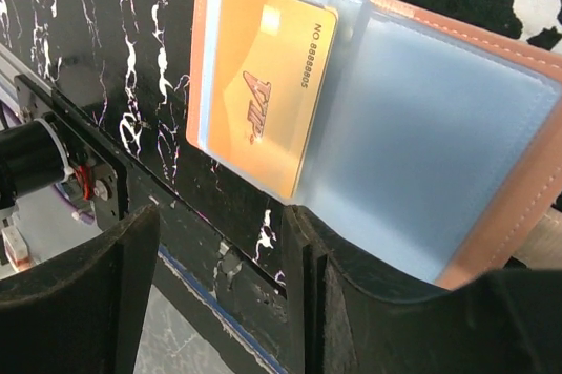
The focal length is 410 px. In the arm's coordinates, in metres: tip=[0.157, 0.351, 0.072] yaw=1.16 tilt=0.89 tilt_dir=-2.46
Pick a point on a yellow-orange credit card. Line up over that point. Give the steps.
Yellow-orange credit card: pixel (275, 38)
Spot straight below the gripper: (300, 169)
Offset right in the image ≈ -0.016 m
Offset up in the image ≈ 0.052 m
Image right, in the arm's axes = (cos(yaw), sin(yaw)) = (cos(1.16), sin(1.16)) = (0.399, 0.917)
Image up, in the arm's axes = (-sin(yaw), cos(yaw)) = (-0.917, 0.399)
Move = offset right · image right + offset up · image up = -0.016 · (0.399, 0.917) + 0.052 · (-0.917, 0.399) = (-0.054, 0.006) m
New position = tip + move = (0.157, 0.351) + (-0.054, 0.006) = (0.103, 0.357) m
Length of the move = √((-0.054)² + 0.006²) = 0.054 m
Lined up already (within 0.02 m)? 0.054 ≥ 0.02, so no
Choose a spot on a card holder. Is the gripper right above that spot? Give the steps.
Card holder: pixel (429, 122)
Spot straight below the gripper: (300, 169)
Offset right in the image ≈ 0.047 m
Offset up in the image ≈ 0.037 m
Image right, in the arm's axes = (cos(yaw), sin(yaw)) = (cos(1.16), sin(1.16)) = (0.399, 0.917)
Image up, in the arm's axes = (-sin(yaw), cos(yaw)) = (-0.917, 0.399)
Move = offset right · image right + offset up · image up = 0.047 · (0.399, 0.917) + 0.037 · (-0.917, 0.399) = (-0.015, 0.058) m
New position = tip + move = (0.157, 0.351) + (-0.015, 0.058) = (0.142, 0.409) m
Length of the move = √((-0.015)² + 0.058²) = 0.060 m
Lined up (within 0.02 m)? 0.060 ≥ 0.02, so no
